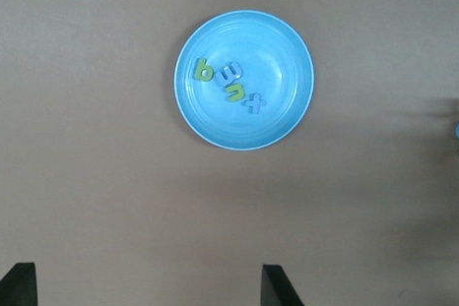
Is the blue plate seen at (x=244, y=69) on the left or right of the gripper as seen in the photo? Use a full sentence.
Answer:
Compared with the jaws, the blue plate seen at (x=244, y=69) is off to the right.
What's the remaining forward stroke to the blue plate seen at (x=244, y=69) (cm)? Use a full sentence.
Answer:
Along the gripper's pointing direction, the blue plate seen at (x=244, y=69) lies ahead of the fingertips by 41.2 cm.
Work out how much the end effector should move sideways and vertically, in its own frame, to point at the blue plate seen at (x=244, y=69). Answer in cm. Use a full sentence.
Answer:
In the end effector's frame, pointing the fingers straight at the blue plate seen at (x=244, y=69) calls for a shift of 11.6 cm to the right and 13.4 cm up.
